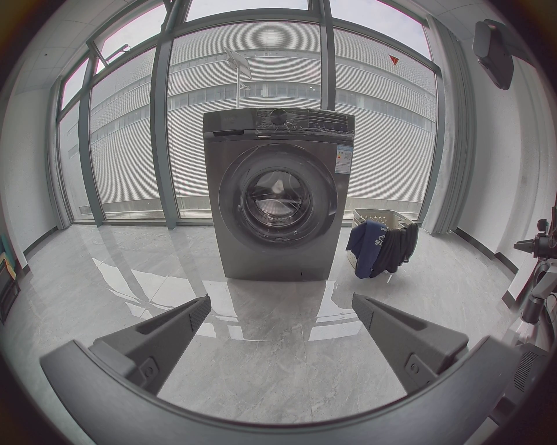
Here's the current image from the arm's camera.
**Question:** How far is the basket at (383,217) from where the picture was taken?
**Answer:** About 96 centimeters.

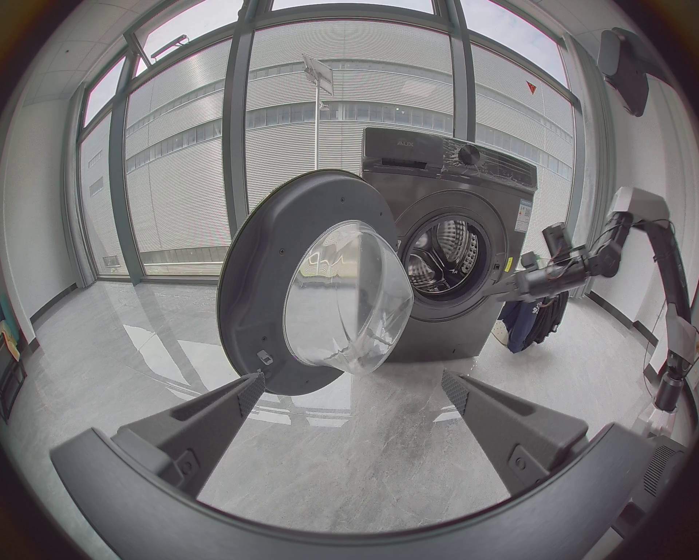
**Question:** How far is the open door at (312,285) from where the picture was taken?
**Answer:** About 27 centimeters.

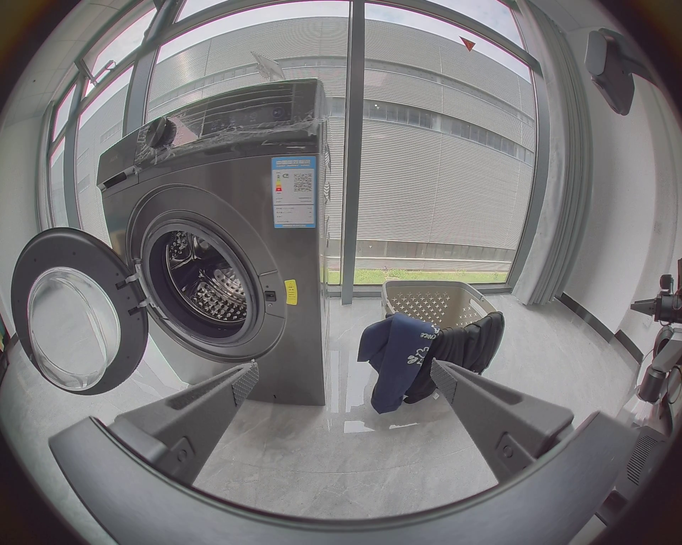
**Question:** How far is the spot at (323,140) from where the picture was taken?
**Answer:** About 24 centimeters.

